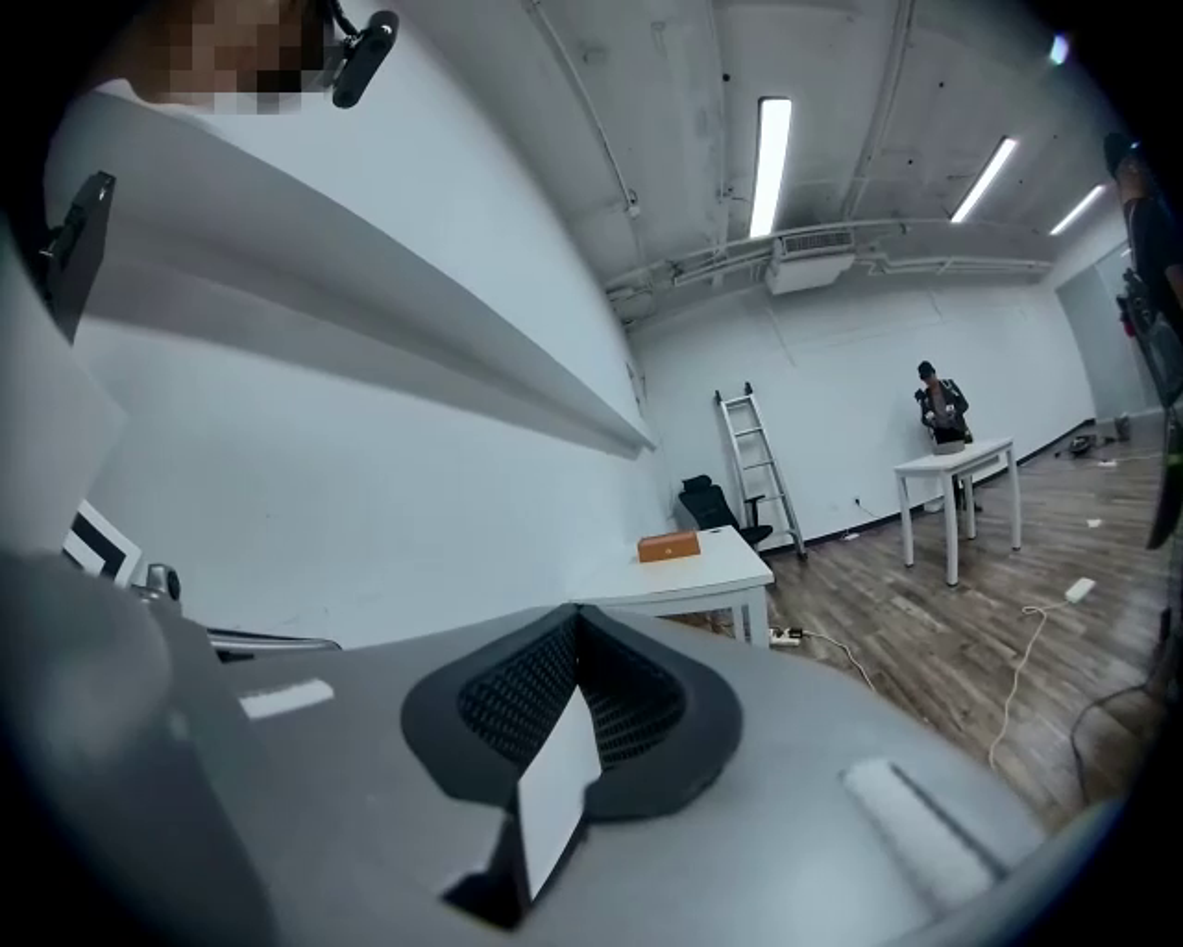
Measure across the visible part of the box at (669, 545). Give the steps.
Physical span: about 24.1 cm
Edge pixels: (639, 551), (697, 541)
Span in the image = sqrt((697 - 639)^2 + (551 - 541)^2) = 59 px
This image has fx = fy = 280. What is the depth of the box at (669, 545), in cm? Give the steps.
Depth = focal length * physical span / span in the image = 280 * 24.1 / 59 = 114.4 cm
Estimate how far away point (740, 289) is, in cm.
292.3
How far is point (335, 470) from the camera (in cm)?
32.7
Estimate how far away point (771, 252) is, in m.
2.317
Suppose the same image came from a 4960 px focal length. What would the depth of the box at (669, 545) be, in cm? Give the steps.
Depth = focal length * physical span / span in the image = 4960 * 24.1 / 59 = 2026.0 cm
